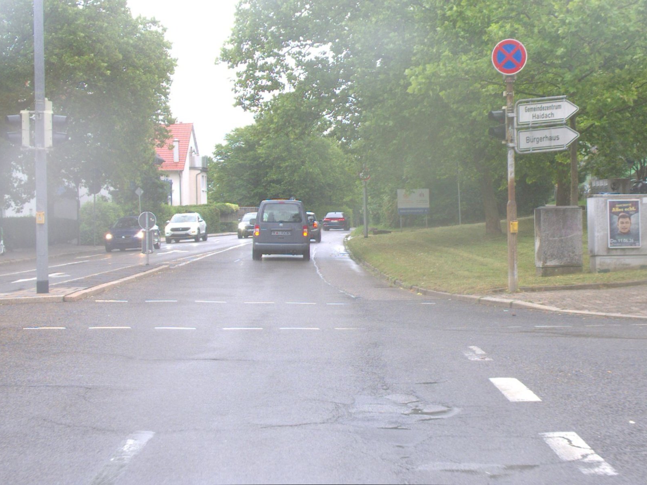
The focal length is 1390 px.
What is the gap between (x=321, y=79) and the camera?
46.2 meters

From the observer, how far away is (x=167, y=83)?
54.7 m

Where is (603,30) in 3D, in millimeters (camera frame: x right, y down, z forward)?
(5501, -4121, 27161)

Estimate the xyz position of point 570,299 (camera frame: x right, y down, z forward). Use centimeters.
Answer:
(393, 90, 2204)

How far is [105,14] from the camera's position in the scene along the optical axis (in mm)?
53362

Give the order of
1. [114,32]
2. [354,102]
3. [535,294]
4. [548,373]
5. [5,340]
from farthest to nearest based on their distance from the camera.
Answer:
[114,32], [354,102], [535,294], [5,340], [548,373]

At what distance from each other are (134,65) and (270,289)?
40.1 meters

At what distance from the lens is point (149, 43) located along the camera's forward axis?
55.4 m

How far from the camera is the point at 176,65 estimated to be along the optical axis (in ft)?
182

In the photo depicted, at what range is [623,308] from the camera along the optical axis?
20.3 meters

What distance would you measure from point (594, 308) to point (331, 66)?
27.5 meters

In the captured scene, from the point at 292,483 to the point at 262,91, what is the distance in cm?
4012

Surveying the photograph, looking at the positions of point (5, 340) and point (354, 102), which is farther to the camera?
point (354, 102)

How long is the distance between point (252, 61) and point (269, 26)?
4.66 ft

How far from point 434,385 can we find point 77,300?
10.6 metres

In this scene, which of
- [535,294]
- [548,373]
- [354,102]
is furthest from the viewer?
[354,102]

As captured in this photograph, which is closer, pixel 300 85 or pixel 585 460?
pixel 585 460

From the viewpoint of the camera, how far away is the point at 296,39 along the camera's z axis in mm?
43928

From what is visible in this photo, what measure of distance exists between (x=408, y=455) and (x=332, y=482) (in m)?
1.01

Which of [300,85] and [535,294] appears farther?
[300,85]

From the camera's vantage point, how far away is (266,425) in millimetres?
9777

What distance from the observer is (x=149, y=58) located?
54109mm

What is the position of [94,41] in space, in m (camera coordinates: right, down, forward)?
(-8.61, -7.52, 52.10)
